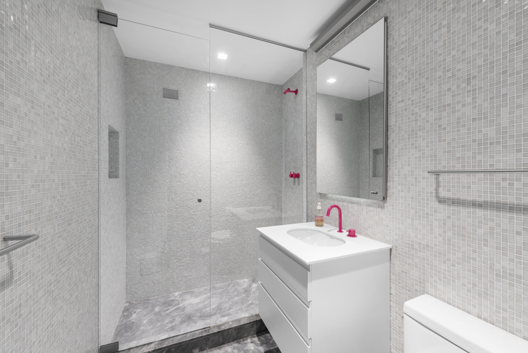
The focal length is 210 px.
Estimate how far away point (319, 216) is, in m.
1.54
